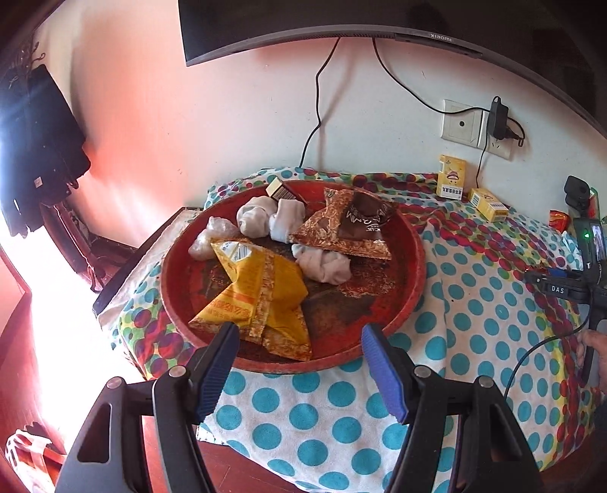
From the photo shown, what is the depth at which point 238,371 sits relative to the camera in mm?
197

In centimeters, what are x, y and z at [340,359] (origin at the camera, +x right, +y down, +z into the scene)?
(3.1, 7.3, 16.3)

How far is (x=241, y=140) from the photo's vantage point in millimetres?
515

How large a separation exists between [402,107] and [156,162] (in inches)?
30.49

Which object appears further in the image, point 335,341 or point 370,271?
point 370,271

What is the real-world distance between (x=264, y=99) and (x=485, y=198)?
511mm

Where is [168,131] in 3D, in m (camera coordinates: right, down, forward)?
(-0.406, -0.402, 0.552)

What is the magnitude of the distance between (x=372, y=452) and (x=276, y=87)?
0.60 meters

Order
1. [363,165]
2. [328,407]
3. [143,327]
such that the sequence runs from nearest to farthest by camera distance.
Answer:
[328,407]
[143,327]
[363,165]

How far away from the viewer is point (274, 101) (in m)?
0.42

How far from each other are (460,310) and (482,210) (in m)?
0.27

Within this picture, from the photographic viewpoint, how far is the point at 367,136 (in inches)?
16.33

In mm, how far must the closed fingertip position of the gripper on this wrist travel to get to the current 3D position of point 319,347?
95

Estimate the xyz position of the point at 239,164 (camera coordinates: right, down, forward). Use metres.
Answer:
(-0.158, -0.260, 0.565)

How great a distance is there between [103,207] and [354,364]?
63.42 inches

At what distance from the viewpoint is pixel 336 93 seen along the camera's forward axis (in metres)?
0.37

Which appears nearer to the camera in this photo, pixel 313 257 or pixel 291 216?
pixel 313 257

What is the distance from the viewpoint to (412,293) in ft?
0.66

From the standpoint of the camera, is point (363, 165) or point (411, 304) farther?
point (363, 165)

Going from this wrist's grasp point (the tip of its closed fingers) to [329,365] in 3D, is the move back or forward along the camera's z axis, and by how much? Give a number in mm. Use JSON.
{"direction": "forward", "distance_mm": 31}

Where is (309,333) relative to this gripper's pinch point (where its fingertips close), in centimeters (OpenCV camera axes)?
(1.0, 3.6, 9.2)

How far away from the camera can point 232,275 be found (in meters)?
0.23

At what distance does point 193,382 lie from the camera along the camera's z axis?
6.8cm

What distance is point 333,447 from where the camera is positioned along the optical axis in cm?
14.2

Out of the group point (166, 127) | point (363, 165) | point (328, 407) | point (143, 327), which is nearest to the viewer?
point (328, 407)

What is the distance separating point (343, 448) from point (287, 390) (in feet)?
0.24

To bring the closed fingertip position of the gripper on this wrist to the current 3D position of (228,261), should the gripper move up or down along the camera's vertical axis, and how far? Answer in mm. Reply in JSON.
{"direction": "up", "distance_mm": 36}
